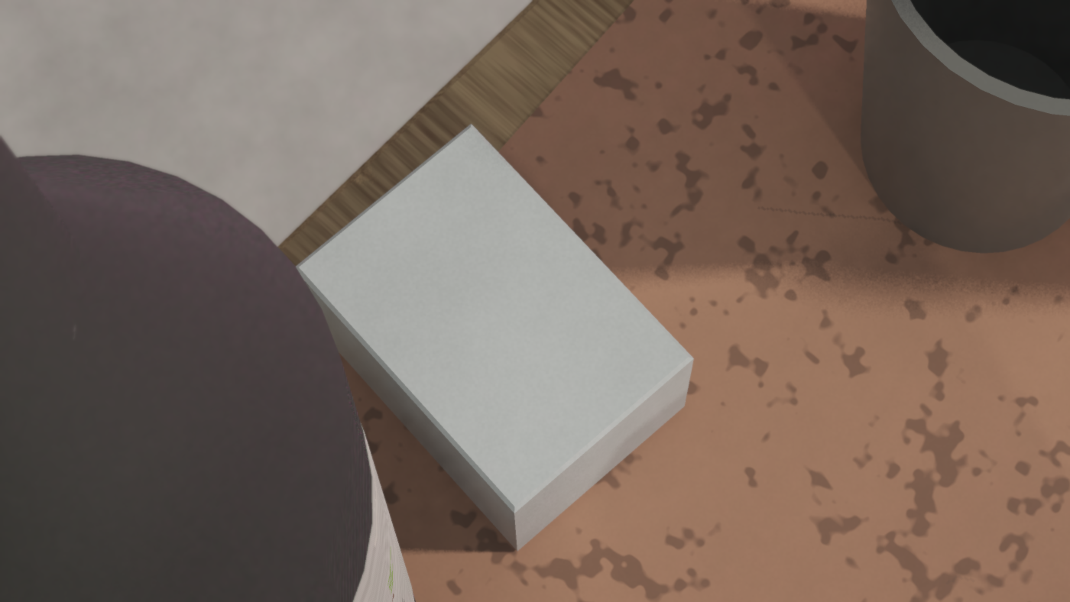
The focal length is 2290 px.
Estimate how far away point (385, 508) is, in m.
0.350
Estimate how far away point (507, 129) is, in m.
0.495
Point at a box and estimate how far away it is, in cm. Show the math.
Position in the image: (496, 335)
Edges: (377, 200), (615, 465)
Span in the image = sqrt((615 - 377)^2 + (465 - 200)^2) = 356 px
True span: about 7.2 cm
Distance from the camera = focal length * true span / span in the image = 2290 * 7.2 / 356 = 46.3 cm
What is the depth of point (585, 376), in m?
0.440
